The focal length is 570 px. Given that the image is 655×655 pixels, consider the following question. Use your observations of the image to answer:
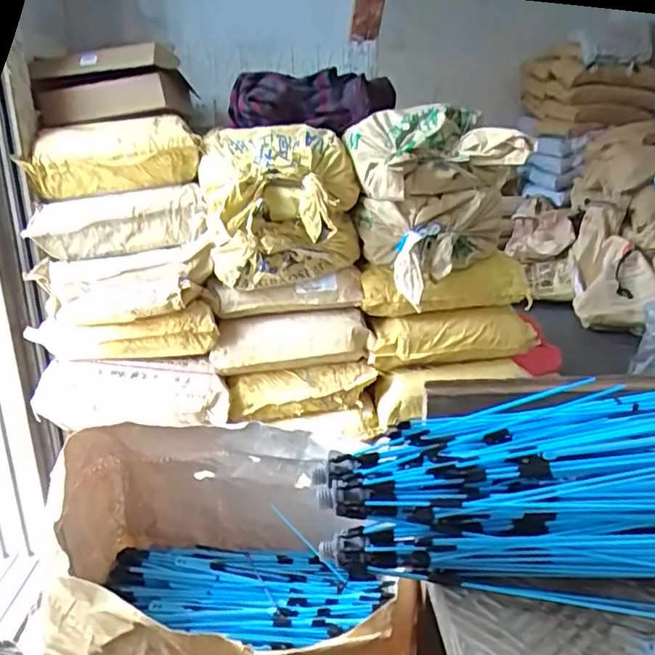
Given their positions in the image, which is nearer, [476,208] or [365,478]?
[365,478]

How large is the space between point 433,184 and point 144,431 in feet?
2.82

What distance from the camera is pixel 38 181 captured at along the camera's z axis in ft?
4.14

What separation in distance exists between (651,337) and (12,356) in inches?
84.26

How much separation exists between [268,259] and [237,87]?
432 millimetres

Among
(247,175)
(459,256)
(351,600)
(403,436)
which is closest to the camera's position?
(403,436)

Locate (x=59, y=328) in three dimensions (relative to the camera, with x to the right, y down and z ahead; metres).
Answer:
(-0.624, 0.003, 1.318)

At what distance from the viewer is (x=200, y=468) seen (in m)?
0.76

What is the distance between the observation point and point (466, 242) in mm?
1360

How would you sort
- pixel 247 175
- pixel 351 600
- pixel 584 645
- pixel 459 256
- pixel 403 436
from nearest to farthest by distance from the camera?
1. pixel 584 645
2. pixel 403 436
3. pixel 351 600
4. pixel 247 175
5. pixel 459 256

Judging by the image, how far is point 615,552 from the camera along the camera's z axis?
37.8 cm

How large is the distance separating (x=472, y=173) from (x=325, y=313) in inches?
18.61

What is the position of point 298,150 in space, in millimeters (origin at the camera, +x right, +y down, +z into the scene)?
(-64, -397, 1272)

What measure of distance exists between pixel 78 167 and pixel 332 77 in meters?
0.64

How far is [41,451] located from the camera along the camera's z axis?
136.2 centimetres

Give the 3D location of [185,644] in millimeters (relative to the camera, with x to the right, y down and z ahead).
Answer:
(-112, 249, 445)

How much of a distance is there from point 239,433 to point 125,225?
2.463ft

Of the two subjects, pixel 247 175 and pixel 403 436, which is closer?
pixel 403 436

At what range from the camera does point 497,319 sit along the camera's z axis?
1.44 m

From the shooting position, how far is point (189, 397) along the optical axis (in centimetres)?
138.6

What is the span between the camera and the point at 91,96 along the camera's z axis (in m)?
1.28

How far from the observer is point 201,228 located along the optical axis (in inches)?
51.02

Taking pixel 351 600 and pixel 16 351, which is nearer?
pixel 351 600
